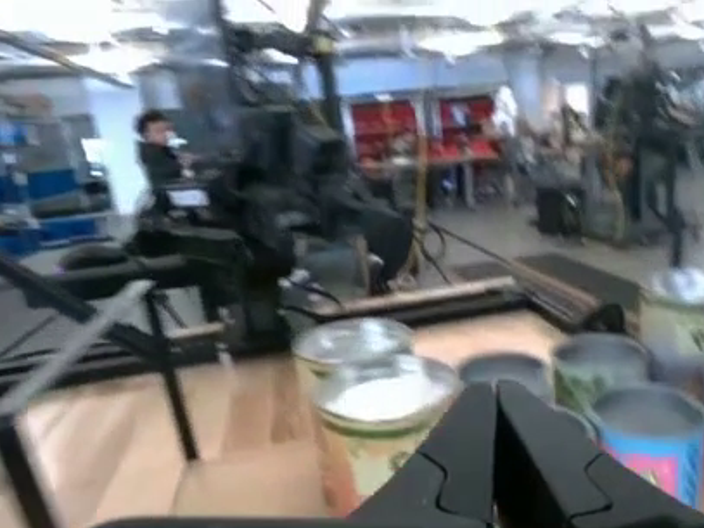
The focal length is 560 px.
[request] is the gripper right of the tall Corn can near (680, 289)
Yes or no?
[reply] No.
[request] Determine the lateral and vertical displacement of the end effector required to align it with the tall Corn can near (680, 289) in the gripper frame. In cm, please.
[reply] Right: 15.4 cm, then down: 6.1 cm.
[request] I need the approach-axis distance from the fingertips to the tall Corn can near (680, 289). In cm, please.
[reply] 26.1 cm.
